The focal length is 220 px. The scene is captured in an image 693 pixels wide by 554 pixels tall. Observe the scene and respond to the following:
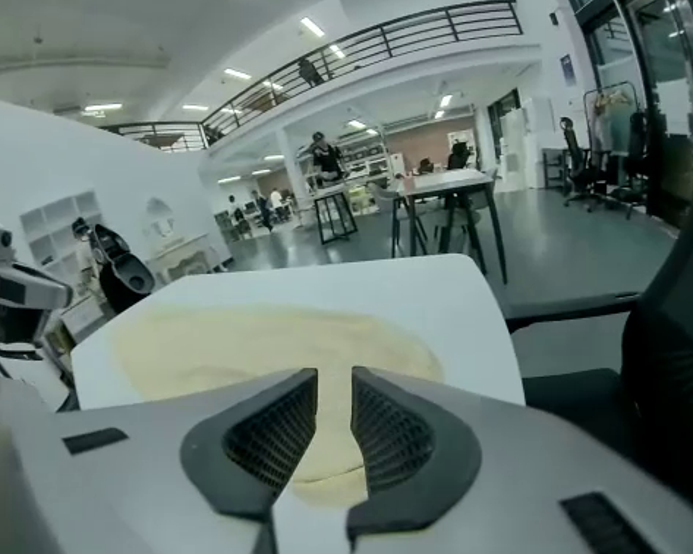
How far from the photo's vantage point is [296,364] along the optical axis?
277 millimetres

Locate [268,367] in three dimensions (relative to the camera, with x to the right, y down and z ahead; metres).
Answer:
(-0.103, 0.123, 0.280)

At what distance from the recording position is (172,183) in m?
2.909

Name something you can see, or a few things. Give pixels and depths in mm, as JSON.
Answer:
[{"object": "beige cloth", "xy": [267, 342], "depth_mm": 333}]

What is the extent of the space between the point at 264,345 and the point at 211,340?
13.2 cm

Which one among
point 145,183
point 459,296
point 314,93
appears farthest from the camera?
point 314,93

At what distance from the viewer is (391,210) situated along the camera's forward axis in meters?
1.986

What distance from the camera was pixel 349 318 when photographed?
336 mm

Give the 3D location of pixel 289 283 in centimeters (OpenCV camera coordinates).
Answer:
(-14.4, 1.8, 54.7)

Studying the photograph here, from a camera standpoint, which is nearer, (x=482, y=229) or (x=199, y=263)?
(x=482, y=229)

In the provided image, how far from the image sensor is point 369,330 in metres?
0.305

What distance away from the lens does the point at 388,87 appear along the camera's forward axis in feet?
11.048

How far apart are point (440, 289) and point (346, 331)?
0.590 feet

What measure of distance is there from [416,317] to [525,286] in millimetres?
1613

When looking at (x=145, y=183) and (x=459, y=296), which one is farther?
(x=145, y=183)

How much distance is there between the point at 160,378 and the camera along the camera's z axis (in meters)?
0.296

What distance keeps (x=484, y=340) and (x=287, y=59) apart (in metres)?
8.851

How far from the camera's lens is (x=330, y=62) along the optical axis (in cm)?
333.2
